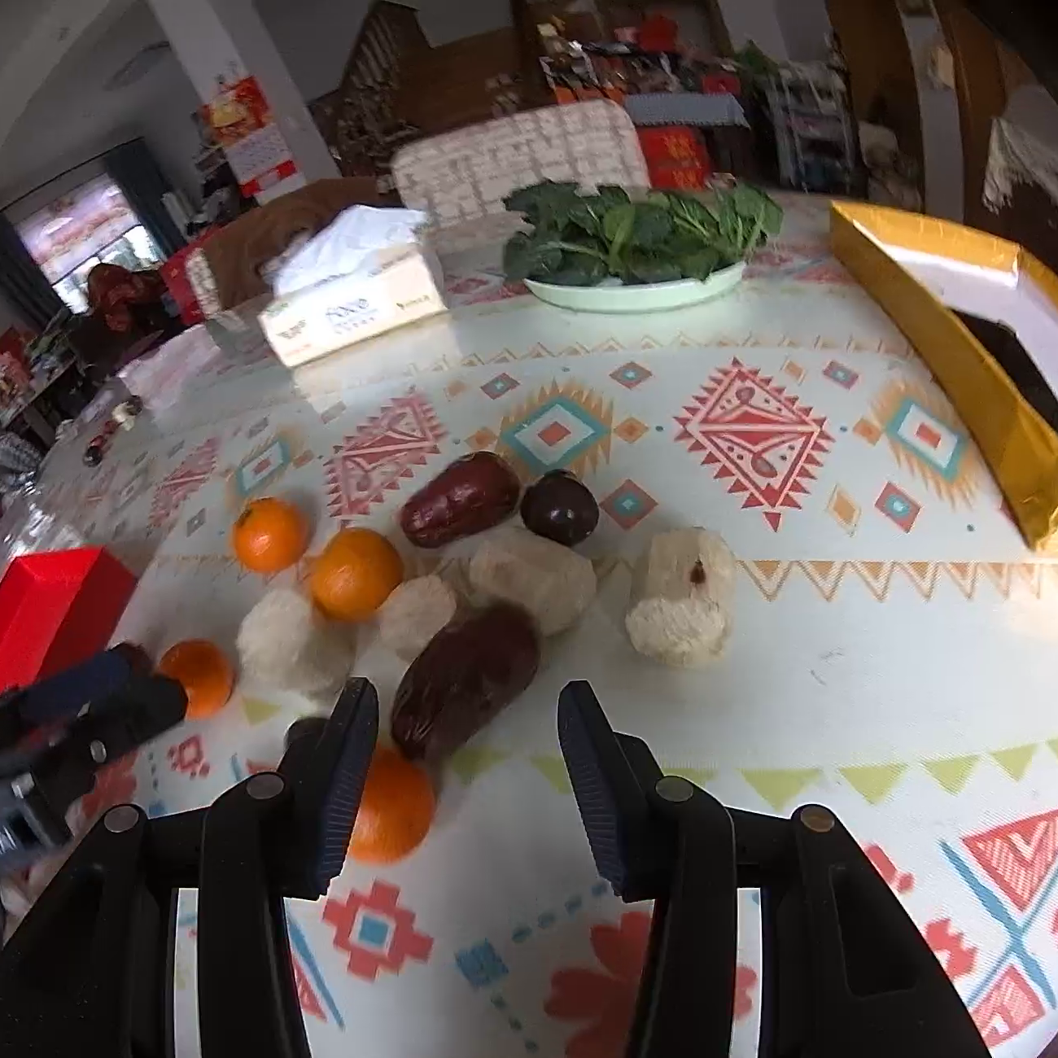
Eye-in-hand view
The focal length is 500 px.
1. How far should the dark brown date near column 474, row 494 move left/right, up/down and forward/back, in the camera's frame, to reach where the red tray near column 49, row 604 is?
355 mm to the left / 60 mm down / 133 mm forward
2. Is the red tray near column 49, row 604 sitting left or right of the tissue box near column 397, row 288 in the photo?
left
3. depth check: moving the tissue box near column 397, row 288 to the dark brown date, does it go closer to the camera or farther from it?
closer
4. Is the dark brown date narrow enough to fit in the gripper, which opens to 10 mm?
no
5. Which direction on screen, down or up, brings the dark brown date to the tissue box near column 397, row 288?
up
